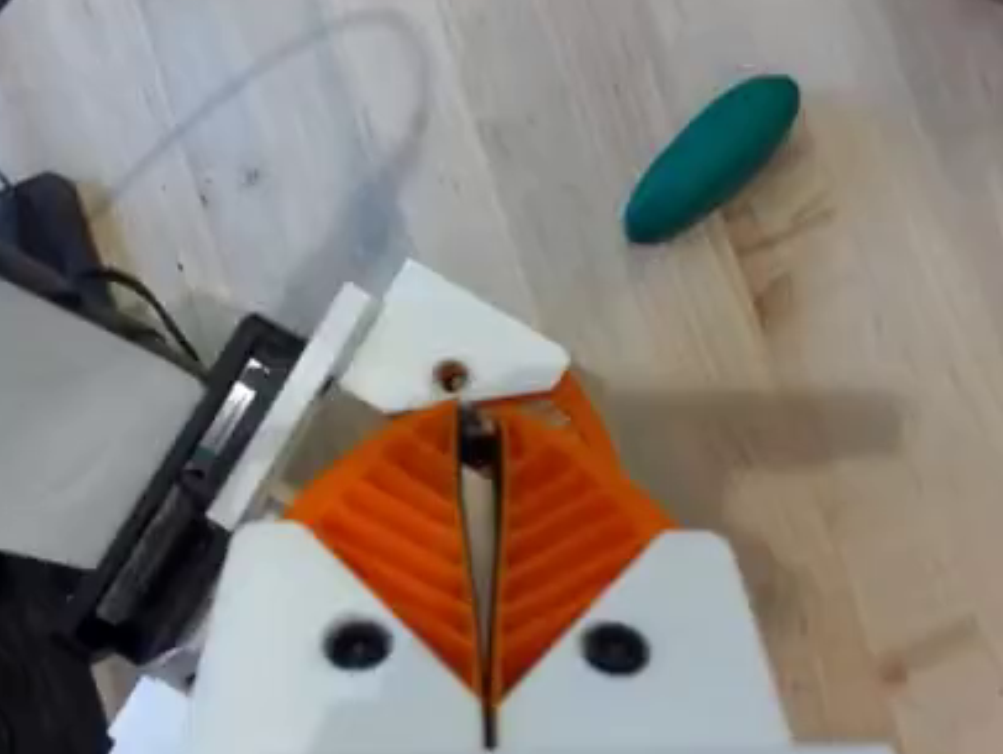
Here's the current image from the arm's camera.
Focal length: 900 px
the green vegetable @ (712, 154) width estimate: 3.5 cm
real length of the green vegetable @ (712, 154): 9.3 cm
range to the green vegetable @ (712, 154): 37.9 cm
